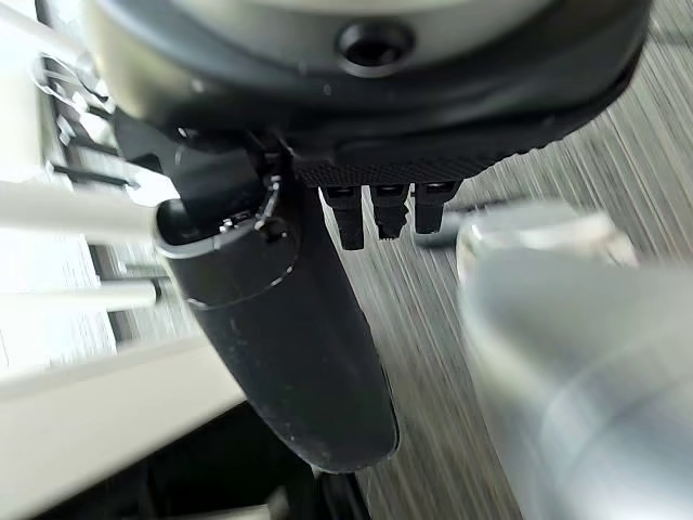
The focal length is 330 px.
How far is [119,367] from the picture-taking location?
352 mm

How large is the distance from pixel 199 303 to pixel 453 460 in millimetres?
642

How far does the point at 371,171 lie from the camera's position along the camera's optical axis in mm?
64

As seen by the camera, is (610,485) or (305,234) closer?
(305,234)

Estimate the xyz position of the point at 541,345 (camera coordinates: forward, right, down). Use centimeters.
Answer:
(17.7, 10.6, 4.0)

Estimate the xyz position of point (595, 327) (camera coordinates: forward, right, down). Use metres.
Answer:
(0.168, 0.128, 0.029)

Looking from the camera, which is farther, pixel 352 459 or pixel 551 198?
pixel 551 198

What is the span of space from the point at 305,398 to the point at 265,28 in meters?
0.077

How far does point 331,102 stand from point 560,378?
16.7 centimetres

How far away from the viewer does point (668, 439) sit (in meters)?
0.110

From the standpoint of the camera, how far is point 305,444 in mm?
95

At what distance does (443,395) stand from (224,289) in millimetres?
589

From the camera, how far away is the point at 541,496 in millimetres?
140

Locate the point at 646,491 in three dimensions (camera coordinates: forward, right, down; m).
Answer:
(0.104, 0.098, 0.072)

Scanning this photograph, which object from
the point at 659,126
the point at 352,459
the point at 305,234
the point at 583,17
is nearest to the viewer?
the point at 583,17

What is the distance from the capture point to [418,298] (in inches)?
23.20

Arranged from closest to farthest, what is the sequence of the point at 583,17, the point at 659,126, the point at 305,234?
the point at 583,17 → the point at 305,234 → the point at 659,126

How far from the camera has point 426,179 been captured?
6.9 centimetres

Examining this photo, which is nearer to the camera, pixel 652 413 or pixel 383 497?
pixel 652 413

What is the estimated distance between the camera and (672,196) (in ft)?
1.496

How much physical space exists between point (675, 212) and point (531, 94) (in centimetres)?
59.9

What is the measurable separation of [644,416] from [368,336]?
0.375ft

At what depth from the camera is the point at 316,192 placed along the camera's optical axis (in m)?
0.073
